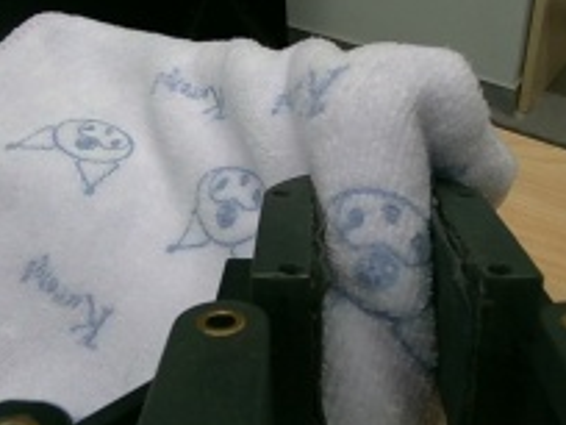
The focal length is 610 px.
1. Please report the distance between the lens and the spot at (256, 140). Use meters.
0.127 m
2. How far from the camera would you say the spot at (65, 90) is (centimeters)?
16.7 cm
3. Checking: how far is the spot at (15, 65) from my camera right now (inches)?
6.9 in
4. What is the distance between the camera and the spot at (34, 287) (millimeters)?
118 mm
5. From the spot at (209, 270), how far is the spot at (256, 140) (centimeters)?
3.1 cm
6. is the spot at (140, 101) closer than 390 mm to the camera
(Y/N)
Y
